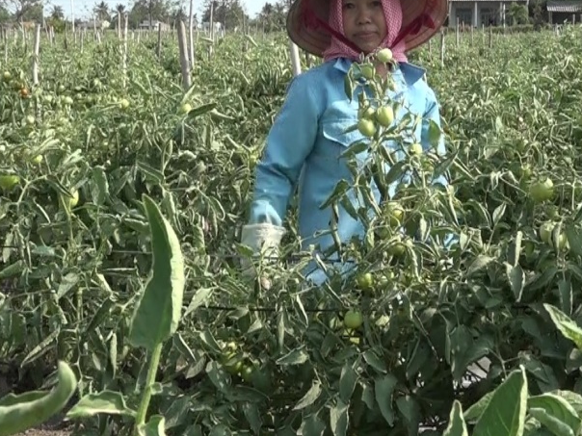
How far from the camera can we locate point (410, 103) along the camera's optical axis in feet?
7.29

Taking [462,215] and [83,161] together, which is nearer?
[462,215]

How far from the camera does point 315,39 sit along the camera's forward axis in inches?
111

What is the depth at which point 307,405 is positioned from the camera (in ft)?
5.30

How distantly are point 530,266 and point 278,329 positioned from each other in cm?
42

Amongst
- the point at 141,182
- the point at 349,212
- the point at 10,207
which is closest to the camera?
the point at 349,212

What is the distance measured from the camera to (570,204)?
1.73 m

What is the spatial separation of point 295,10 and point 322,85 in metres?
0.36

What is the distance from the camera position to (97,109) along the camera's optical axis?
3.09m

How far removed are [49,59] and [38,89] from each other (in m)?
4.64

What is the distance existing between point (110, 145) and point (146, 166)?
1.57 ft

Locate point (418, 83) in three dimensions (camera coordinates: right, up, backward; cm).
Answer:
(32, 34, -255)

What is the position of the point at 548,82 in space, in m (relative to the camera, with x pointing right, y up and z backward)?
(0.94, 0.49, -3.73)

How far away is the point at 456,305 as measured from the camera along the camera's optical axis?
1618 millimetres

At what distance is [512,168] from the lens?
1.98m

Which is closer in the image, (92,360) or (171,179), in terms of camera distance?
(92,360)

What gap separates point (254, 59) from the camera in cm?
759

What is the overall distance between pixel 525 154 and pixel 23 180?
1.06 meters

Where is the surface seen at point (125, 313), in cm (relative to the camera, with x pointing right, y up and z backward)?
(-28, -16, -176)

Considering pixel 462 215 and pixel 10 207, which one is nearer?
pixel 462 215

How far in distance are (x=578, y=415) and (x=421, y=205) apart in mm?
925

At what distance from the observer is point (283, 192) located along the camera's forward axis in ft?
7.80

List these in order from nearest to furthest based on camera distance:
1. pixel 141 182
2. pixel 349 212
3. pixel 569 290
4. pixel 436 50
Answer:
pixel 569 290, pixel 349 212, pixel 141 182, pixel 436 50
